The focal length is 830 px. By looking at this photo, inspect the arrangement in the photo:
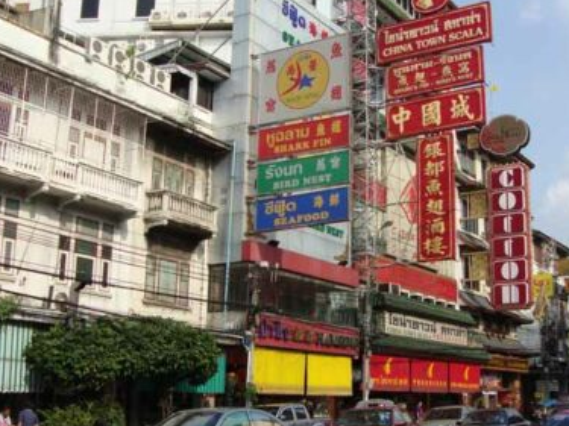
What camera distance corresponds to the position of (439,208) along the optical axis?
1303 inches

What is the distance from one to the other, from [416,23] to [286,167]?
24.0ft

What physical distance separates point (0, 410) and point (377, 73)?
22283 millimetres

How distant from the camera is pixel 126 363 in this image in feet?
76.1

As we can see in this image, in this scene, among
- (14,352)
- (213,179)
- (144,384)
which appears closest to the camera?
(14,352)

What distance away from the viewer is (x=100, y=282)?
24.6m

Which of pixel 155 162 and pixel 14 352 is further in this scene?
pixel 155 162

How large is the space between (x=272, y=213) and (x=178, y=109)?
17.8 feet

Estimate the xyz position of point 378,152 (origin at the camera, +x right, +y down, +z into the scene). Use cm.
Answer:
(453, -292, 3951)

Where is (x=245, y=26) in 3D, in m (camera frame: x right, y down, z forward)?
(-1.52, -7.25, 32.24)

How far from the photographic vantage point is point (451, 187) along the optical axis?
32.3m

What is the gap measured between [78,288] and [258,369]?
800 centimetres

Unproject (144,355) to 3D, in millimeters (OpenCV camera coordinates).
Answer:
(-3923, 4023, 23595)

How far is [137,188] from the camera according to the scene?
87.9 feet

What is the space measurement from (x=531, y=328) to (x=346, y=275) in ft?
103

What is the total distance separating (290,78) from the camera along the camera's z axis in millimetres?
28883

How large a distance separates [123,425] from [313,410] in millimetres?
11328

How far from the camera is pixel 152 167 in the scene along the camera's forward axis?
28619mm

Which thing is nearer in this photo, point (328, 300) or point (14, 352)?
point (14, 352)

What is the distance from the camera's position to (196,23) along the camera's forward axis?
144 feet

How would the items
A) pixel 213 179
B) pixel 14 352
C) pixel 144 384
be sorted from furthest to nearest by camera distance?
pixel 213 179, pixel 144 384, pixel 14 352

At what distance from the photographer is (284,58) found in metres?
29.3
